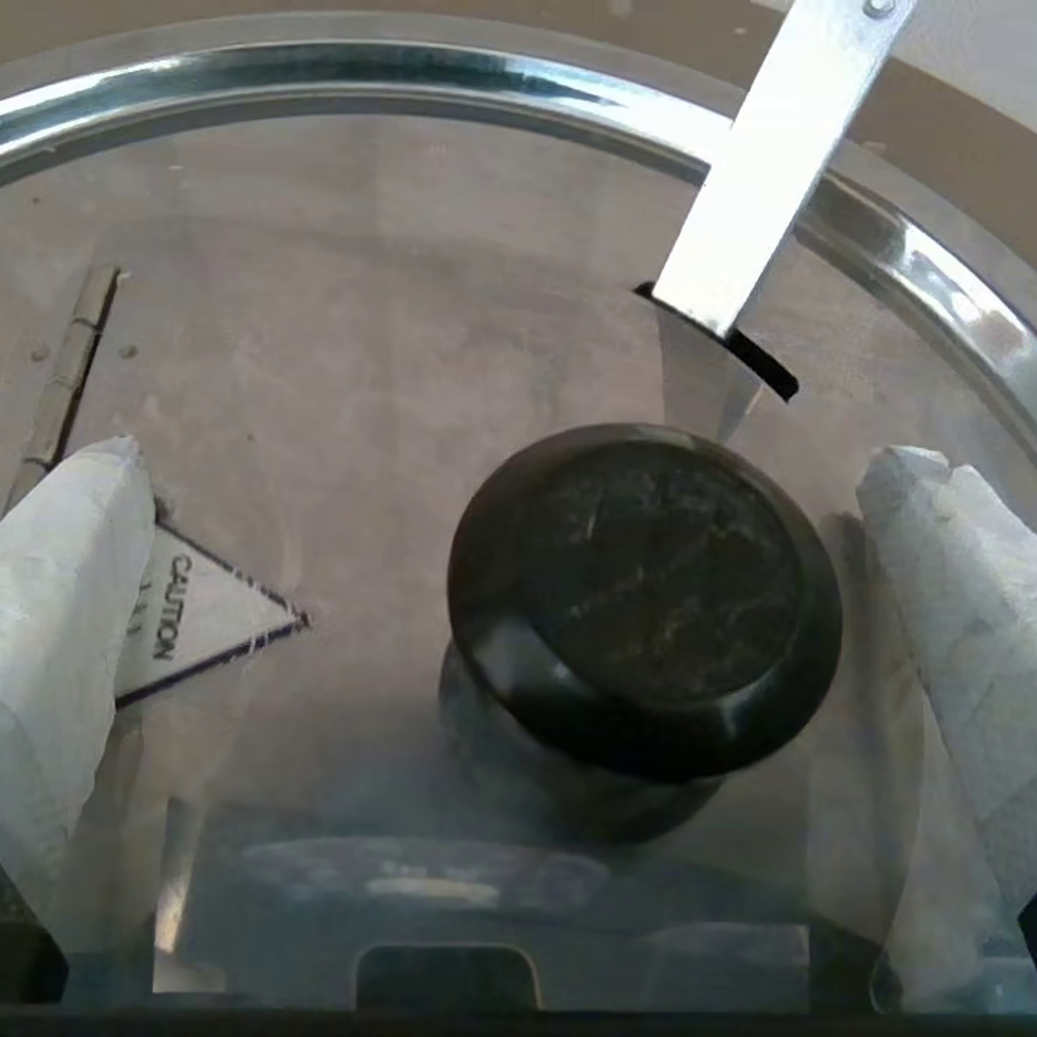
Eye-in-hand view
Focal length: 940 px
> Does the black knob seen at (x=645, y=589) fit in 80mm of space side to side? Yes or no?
yes
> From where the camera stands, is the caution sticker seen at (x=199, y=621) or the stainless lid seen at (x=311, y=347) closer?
the caution sticker
